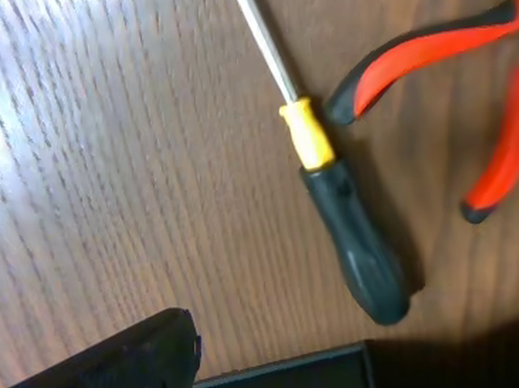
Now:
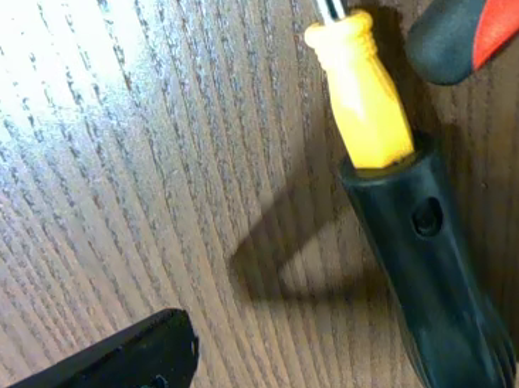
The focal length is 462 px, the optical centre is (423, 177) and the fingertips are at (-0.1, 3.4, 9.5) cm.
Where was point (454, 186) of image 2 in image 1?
[359, 180]
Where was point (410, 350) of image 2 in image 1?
[346, 276]
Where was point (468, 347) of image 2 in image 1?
[373, 259]
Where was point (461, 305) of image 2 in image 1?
[368, 239]
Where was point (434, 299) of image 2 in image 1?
[351, 235]
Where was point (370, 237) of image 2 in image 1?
[315, 204]
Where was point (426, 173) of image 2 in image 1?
[341, 167]
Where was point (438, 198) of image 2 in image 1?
[348, 180]
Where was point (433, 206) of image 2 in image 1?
[346, 184]
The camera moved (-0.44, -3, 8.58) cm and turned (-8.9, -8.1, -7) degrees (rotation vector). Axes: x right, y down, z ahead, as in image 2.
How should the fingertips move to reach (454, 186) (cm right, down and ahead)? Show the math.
Match in image 1: (359, 180)
Lens distortion: small
Corrected for the turn = (359, 180) rotated by (8.9, 8.1, 7) degrees = (429, 104)
Disparity in y = 104 - 186 = -82 px
Pixels from centre = 104 - 177 = -73 px
Depth = (focal length * move down - pixels from centre * move ahead) / disparity = (462 * (-3) - (-73) * 8.58) / (-82) = (-1386 - (-626.34)) / (-82) = -759.66 / (-82) = 9.3 cm
Right of the camera = (x - centre x) * depth / focal length = (454 - 423) * 9.3 / 462 = 0.6 cm
Down from the camera = (y - centre y) * depth / focal length = (186 - 177) * 9.3 / 462 = 0.2 cm
From the fingertips = (right, down, depth) - fingertips = (0.6, 0.2, 9.3) - (-0.1, 3.4, 9.5) = (0.7, -3.2, -0.2) cm
Between the fingers? no
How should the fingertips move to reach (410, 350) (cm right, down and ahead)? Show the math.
Match in image 1: (346, 276)
Lens distortion: small
Corrected for the turn = (346, 276) rotated by (8.9, 8.1, 7) degrees = (406, 196)
Disparity in y = 196 - 350 = -154 px
Pixels from centre = 196 - 177 = 19 px
Depth = (focal length * move down - pixels from centre * move ahead) / disparity = (462 * (-3) - 19 * 8.58) / (-154) = (-1386 - 163.02) / (-154) = -1549.02 / (-154) = 10.1 cm
Right of the camera = (x - centre x) * depth / focal length = (410 - 423) * 10.1 / 462 = -0.3 cm
Down from the camera = (y - centre y) * depth / focal length = (350 - 177) * 10.1 / 462 = 3.8 cm
From the fingertips = (right, down, depth) - fingertips = (-0.3, 3.8, 10.1) - (-0.1, 3.4, 9.5) = (-0.2, 0.4, 0.6) cm
Between the fingers? yes
